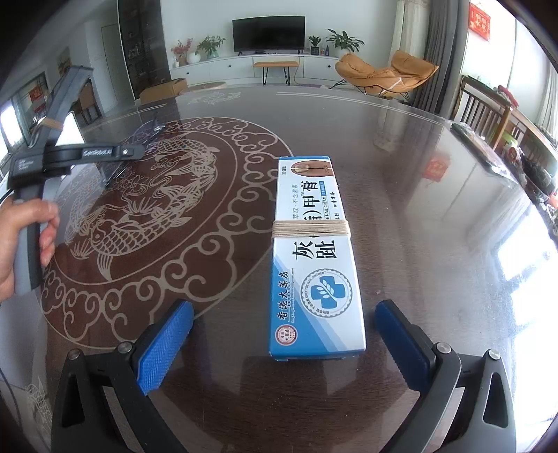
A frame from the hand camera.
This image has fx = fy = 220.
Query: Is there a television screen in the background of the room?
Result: Yes, a dark television screen is visible in the background.
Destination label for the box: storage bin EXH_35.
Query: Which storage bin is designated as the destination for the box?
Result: EXH_35
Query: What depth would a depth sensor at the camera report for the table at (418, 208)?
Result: ~16.4 cm.
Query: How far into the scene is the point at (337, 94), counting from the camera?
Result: ~36.1 cm.
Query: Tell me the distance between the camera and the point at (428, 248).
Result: ~13.9 cm.
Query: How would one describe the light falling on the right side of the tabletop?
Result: Bright, with glossy reflections.
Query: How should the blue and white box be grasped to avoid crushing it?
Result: Gently, by its two long sides.
